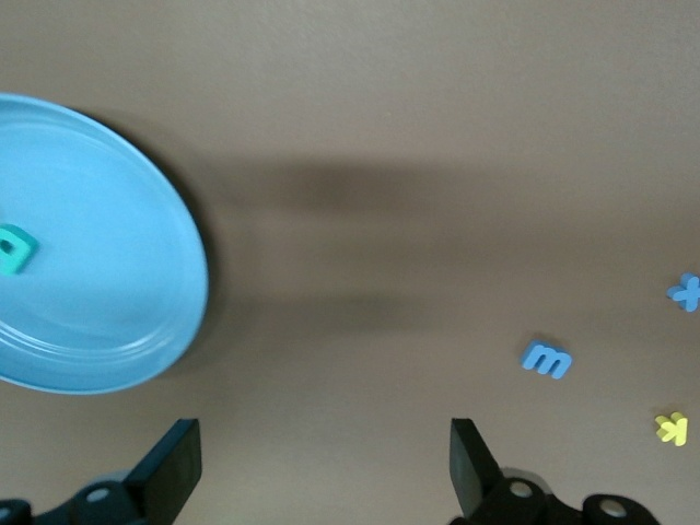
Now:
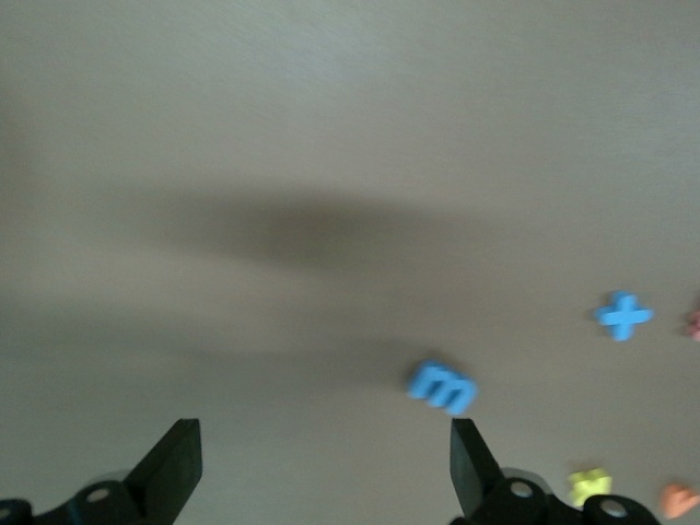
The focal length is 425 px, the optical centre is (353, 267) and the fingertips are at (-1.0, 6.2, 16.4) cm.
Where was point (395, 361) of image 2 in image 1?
[507, 340]
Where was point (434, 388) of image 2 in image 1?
[541, 361]
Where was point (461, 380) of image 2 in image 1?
[559, 352]
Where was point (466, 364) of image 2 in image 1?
[562, 340]
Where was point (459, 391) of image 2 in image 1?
[559, 361]
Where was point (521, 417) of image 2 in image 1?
[610, 376]
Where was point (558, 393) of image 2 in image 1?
[639, 355]
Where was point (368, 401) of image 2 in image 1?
[491, 374]
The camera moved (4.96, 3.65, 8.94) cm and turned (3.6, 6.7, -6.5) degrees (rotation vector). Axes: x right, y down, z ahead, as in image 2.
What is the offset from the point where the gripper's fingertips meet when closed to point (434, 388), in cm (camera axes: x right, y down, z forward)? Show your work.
In image 1: (541, 361)
Lens distortion: small
With the camera's turn undone = (541, 361) rotated by (-3.6, -6.7, 6.5) degrees = (474, 402)
Shift in x = 474 − 434 = 40 px
Pixels from centre = 474 − 353 = 121 px
Depth = (focal length × move right − pixels from centre × move ahead) ÷ shift = (425 × 4.96 − 121 × 8.94) ÷ 40 = (2108 − 1081.74) ÷ 40 = 1026.26 ÷ 40 = 25.7 cm
Right of the camera = (x − centre x) × depth ÷ focal length = (434 − 353) × 25.7 ÷ 425 = 4.9 cm
Down from the camera = (y − centre y) × depth ÷ focal length = (388 − 267) × 25.7 ÷ 425 = 7.3 cm
From the fingertips = (right, down, depth) − fingertips = (4.9, 7.3, 25.7) − (-1.0, 6.2, 16.4) = (5.9, 1.1, 9.3) cm
Between the fingers? no
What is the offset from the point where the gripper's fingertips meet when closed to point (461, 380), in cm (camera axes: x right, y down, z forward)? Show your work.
In image 1: (559, 352)
Lens distortion: small, but there's too little parallax to triangulate reliably
Depth by eye ≈ 24.7 cm
Right of the camera = (x − centre x) × depth ÷ focal length = (461 − 353) × 24.7 ÷ 425 = 6.3 cm
Down from the camera = (y − centre y) × depth ÷ focal length = (380 − 267) × 24.7 ÷ 425 = 6.6 cm
From the fingertips = (right, down, depth) − fingertips = (6.3, 6.6, 24.7) − (-1.0, 6.2, 16.4) = (7.3, 0.4, 8.3) cm
Between the fingers? no
